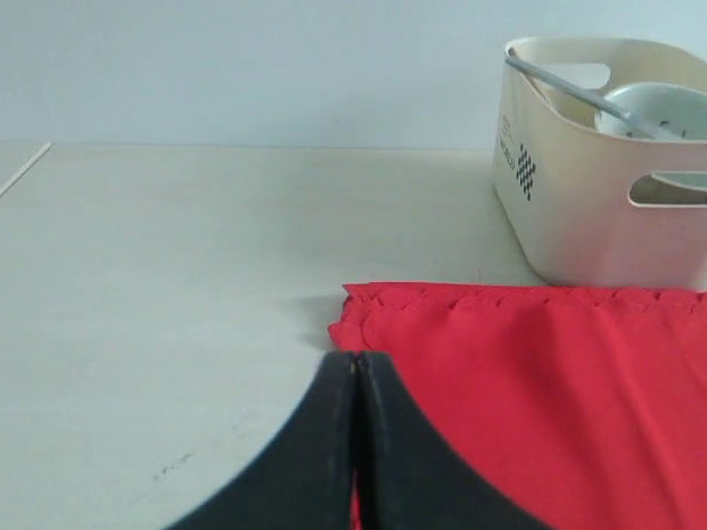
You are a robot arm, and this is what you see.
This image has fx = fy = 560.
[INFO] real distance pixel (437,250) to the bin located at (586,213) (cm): 14
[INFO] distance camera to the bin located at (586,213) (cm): 41
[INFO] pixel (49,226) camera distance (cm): 53
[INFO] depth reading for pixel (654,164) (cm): 37
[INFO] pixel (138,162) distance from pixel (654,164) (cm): 52
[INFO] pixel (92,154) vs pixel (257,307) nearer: pixel (257,307)
